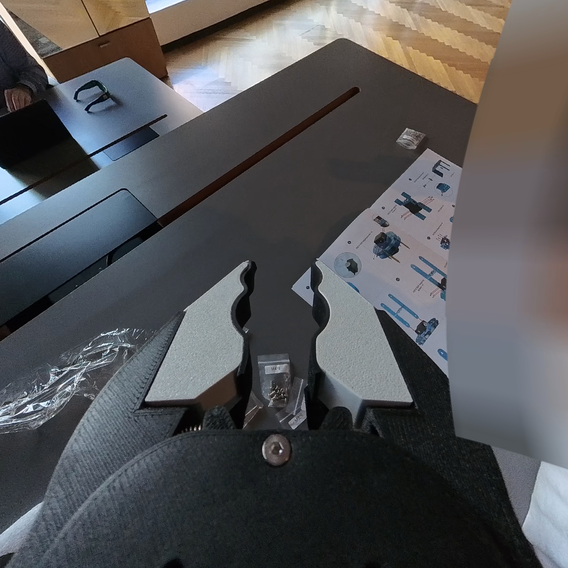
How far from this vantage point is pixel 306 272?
14.17 inches

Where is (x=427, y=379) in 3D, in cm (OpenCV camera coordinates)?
(4.1, 2.7, 6.8)

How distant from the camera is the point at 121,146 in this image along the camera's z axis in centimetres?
114.1

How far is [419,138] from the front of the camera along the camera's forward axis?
0.487 m

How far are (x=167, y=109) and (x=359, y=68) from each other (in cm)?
112.3

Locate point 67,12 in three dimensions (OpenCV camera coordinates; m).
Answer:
(-1.557, -1.950, 1.714)

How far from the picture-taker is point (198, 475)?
0.047 metres

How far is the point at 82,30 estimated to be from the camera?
1.820 m

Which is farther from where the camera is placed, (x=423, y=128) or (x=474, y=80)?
(x=474, y=80)

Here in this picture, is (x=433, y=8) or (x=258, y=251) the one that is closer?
(x=258, y=251)

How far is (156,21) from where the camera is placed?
92.29 inches

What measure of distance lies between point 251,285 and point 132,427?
0.085 m

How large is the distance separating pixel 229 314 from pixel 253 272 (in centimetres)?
4.6

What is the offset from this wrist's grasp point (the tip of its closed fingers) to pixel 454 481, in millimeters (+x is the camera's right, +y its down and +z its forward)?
(35, 55, -104)

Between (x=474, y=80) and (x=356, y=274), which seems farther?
(x=474, y=80)

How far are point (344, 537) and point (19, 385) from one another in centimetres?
41.3

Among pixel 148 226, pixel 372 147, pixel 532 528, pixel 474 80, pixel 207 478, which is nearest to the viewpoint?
pixel 207 478

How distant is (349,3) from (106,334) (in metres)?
5.042

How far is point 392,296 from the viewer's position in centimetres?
34.2

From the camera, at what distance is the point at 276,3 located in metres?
3.170

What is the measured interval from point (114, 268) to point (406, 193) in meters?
0.496

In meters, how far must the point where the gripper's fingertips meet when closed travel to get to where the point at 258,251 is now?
0.224

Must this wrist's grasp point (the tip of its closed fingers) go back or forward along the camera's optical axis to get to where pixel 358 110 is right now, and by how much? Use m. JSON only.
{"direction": "forward", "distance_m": 0.364}

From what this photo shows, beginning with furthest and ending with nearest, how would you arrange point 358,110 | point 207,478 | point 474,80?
point 474,80, point 358,110, point 207,478

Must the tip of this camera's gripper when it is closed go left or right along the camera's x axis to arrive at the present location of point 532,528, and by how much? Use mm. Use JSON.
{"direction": "right", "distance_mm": 264}

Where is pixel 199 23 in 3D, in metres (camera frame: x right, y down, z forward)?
(-0.928, -2.862, 2.618)

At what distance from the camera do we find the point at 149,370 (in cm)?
7.1
